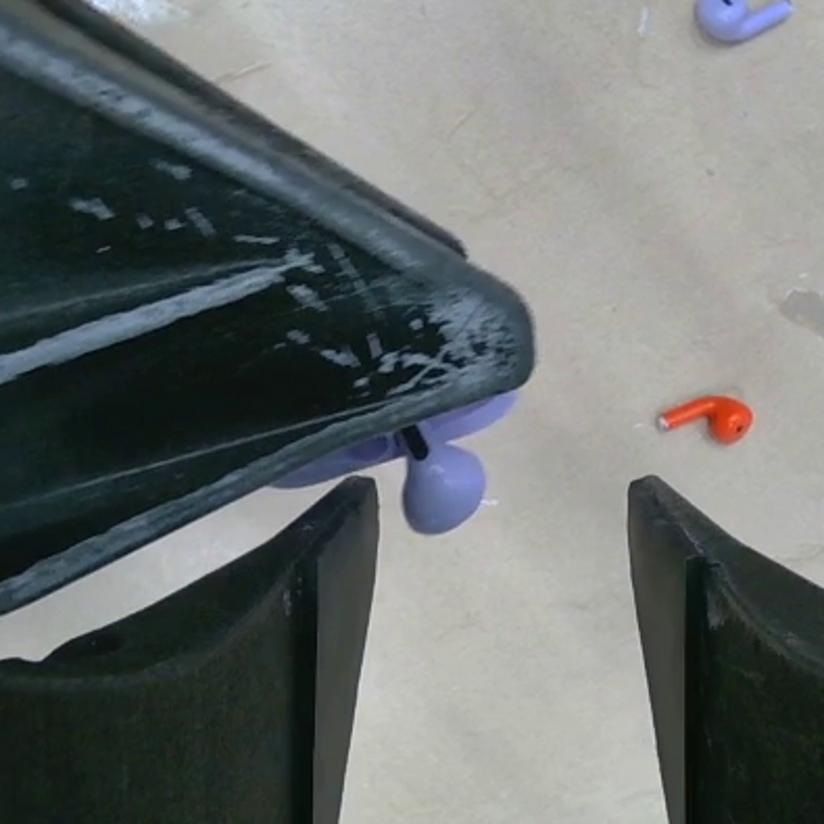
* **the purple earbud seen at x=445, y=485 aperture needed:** 0.013 m
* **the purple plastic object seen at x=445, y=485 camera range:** 0.132 m
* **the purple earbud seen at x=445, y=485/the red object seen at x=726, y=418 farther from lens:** The red object
